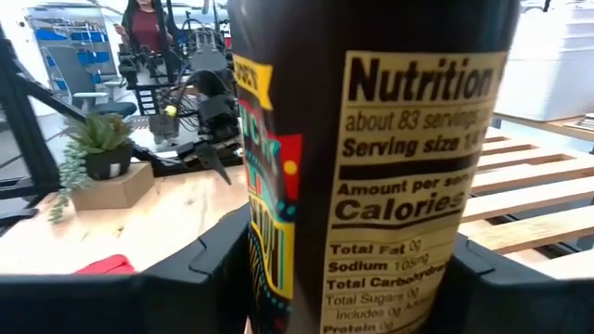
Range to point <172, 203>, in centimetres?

Looks like 54.1 cm.

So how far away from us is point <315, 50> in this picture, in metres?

0.047 m, roughly.

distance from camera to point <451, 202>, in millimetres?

59 mm, roughly.

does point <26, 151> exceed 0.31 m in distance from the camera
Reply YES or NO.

YES

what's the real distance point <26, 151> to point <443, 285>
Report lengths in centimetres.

That's roughly 76.4 cm.

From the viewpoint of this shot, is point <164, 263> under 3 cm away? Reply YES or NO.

NO

